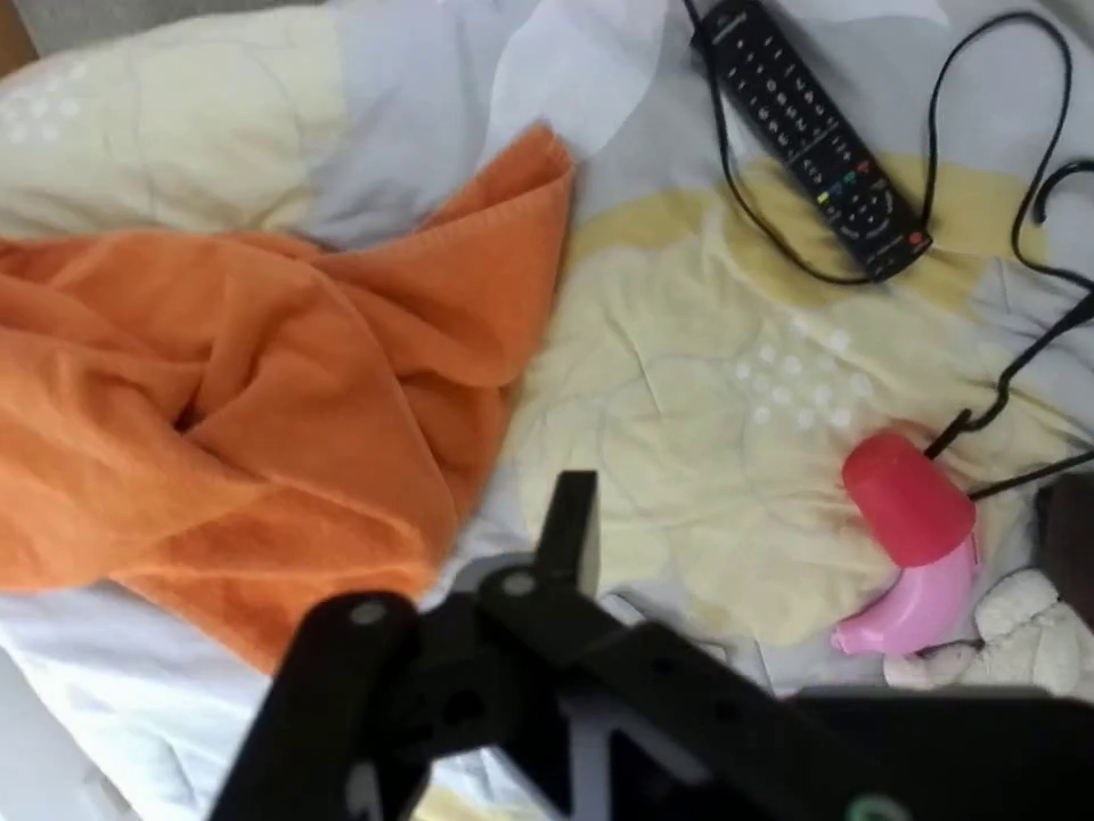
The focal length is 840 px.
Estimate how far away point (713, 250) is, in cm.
59.1
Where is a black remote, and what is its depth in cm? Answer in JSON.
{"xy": [765, 78], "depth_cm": 53.5}
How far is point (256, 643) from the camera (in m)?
0.625
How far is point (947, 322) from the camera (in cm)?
61.5
